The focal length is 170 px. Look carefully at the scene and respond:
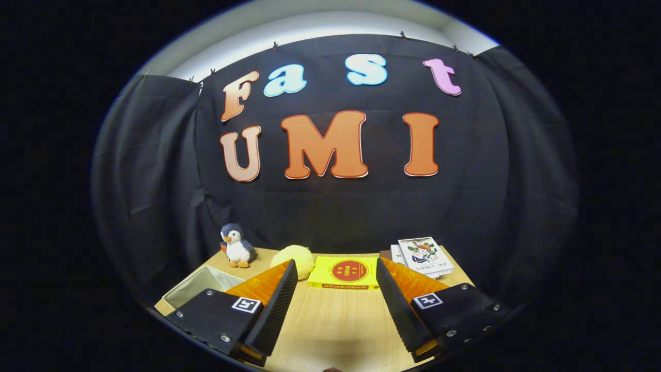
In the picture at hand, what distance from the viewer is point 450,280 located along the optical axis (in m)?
0.406

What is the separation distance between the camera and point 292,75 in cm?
60.6

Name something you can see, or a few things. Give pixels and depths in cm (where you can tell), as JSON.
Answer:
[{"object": "wooden table", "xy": [335, 320]}, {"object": "pale strip", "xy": [330, 26]}, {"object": "dark wall cloth", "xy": [335, 206], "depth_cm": 71.7}]

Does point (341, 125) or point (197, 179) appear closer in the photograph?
point (341, 125)

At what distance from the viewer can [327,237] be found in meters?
0.764

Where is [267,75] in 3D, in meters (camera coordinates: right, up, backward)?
(-0.356, 0.706, -0.626)

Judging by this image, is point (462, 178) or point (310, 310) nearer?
point (310, 310)

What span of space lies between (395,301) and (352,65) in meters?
0.868

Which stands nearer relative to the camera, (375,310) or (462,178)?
(375,310)

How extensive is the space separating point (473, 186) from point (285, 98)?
0.966m

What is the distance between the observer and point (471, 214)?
0.606 meters

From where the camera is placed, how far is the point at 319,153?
0.672 metres

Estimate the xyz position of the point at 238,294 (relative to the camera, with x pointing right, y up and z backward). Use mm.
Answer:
(-65, -78, -80)

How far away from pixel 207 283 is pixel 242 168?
0.652 m

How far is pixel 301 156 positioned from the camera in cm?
69.3

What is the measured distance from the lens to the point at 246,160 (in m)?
0.765

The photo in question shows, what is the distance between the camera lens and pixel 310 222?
2.507 ft

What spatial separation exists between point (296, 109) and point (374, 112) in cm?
33.4
